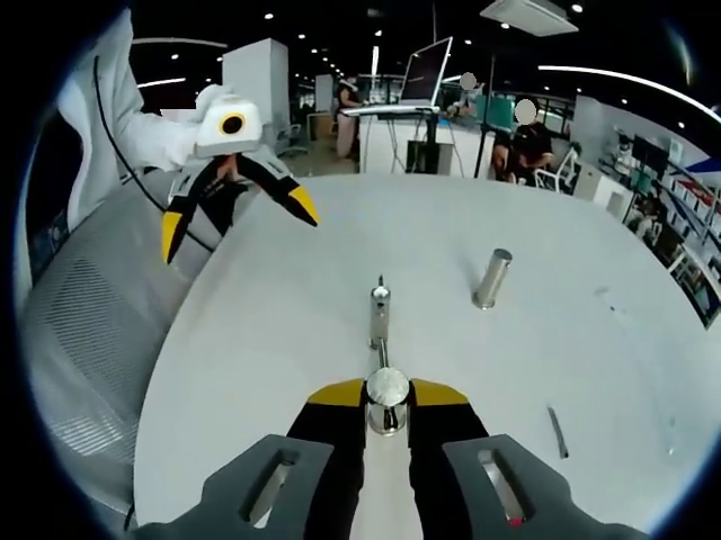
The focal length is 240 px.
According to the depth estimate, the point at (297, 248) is 312 mm from the camera.
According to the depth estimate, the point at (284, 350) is 194 mm from the camera.
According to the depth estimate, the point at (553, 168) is 1580 mm from the camera.
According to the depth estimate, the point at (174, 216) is 158 mm from the camera.
